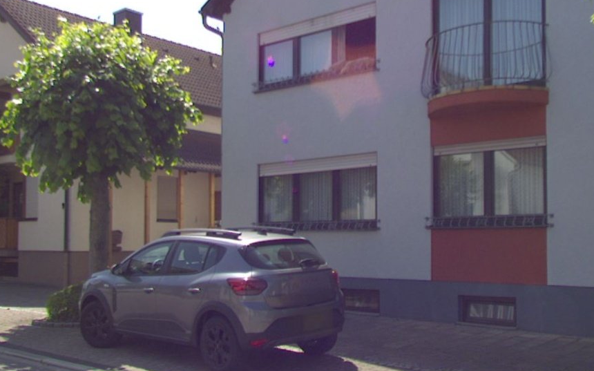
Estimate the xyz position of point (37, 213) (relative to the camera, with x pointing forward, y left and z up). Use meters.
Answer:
(19.88, 7.49, -0.79)

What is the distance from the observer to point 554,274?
32.7ft

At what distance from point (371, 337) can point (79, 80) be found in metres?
5.92

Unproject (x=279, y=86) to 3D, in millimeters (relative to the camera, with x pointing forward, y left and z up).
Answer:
(14368, 366, 1999)

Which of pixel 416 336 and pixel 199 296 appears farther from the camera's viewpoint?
pixel 416 336

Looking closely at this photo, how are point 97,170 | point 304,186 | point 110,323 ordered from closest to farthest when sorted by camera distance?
point 110,323, point 97,170, point 304,186

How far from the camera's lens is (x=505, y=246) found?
414 inches

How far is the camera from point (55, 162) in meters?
12.5

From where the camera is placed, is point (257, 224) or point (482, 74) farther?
point (257, 224)

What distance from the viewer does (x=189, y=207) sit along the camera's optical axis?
21.8 metres

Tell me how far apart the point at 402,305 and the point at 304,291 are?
450cm

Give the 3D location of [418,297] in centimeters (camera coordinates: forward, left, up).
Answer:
(1146, -203, -182)

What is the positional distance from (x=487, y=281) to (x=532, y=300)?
0.73 meters

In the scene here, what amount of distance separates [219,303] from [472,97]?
5.09 m

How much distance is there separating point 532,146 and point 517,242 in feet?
4.66

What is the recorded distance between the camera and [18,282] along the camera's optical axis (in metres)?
22.9

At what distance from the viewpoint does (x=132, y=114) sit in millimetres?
11547

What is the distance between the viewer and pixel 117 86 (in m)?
11.0

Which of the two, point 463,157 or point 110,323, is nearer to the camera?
point 110,323

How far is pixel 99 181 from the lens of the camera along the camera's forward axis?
1206 cm

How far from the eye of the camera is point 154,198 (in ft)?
67.8

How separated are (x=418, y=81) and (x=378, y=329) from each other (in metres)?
4.10

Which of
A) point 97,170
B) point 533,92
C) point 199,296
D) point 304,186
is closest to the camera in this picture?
point 199,296
